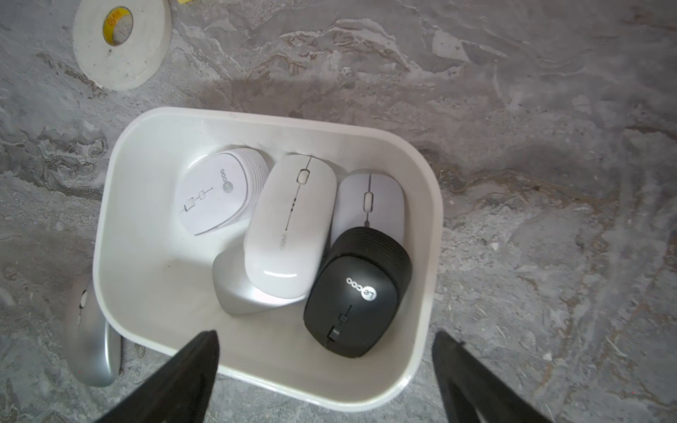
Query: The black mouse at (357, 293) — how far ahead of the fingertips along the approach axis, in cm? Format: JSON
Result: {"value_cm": 5}
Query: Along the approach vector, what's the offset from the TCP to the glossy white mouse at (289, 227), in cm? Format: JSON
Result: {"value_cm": 8}
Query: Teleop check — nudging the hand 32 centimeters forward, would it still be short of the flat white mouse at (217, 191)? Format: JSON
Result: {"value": false}
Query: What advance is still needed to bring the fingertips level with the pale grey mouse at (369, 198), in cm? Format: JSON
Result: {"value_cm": 11}
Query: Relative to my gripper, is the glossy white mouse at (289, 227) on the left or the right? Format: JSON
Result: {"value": "left"}
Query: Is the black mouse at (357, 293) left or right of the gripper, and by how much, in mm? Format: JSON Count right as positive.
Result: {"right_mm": 20}
